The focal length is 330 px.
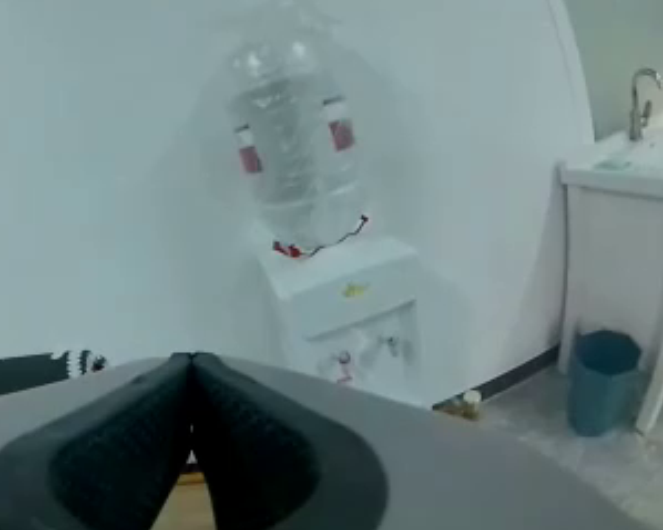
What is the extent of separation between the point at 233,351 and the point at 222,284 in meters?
0.222

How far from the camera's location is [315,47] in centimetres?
57.5

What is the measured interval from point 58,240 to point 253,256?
58.0 cm

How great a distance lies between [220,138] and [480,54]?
2.692ft

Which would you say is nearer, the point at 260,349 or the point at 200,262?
the point at 200,262

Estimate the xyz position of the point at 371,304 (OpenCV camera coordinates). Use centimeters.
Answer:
(7.9, 7.8, 71.0)

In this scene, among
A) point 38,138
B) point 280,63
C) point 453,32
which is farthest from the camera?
point 453,32

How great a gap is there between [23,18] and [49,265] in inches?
30.40

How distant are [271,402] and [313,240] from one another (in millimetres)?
647

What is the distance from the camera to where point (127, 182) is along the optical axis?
0.750m

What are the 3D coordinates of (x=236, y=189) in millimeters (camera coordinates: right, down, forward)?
(-241, -194, 840)

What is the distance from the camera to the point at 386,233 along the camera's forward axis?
3.282 feet

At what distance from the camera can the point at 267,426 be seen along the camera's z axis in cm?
8.1

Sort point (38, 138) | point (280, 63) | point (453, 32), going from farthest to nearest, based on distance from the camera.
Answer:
point (453, 32) → point (38, 138) → point (280, 63)

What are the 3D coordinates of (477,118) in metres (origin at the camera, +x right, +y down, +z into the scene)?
(0.458, -0.405, 0.984)

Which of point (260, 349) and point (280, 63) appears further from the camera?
point (260, 349)

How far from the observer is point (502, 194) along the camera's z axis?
1.082 meters

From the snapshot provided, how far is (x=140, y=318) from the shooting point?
2.913ft

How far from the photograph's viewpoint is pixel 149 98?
69.6cm

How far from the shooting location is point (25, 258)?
0.724 meters

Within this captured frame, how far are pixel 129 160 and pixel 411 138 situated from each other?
2.559 feet

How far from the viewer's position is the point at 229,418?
0.093 metres
